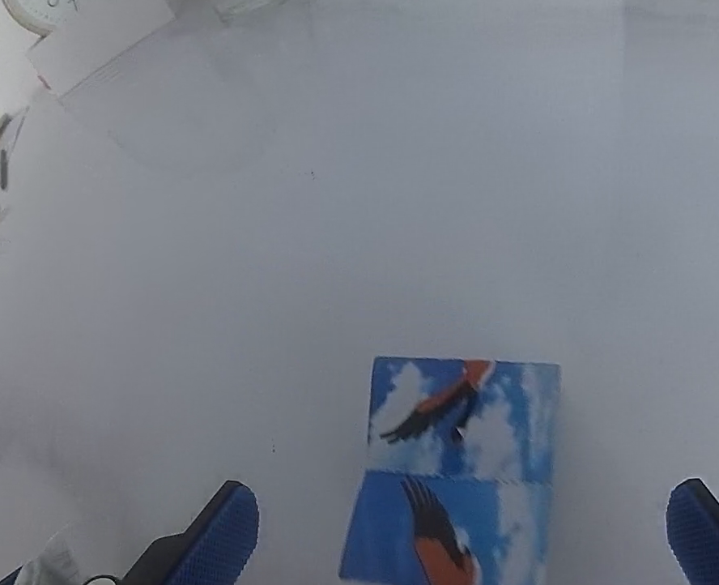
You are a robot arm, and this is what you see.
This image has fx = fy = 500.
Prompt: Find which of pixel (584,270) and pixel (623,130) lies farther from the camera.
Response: Pixel (623,130) lies farther out.

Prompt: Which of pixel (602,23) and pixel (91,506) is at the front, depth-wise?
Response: That would be pixel (91,506).

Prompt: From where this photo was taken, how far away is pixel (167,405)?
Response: The camera is 0.209 m from pixel (167,405).

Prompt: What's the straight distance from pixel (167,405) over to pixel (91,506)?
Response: Looks like 0.067 m.

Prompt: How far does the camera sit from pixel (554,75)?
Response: About 0.232 m from the camera.

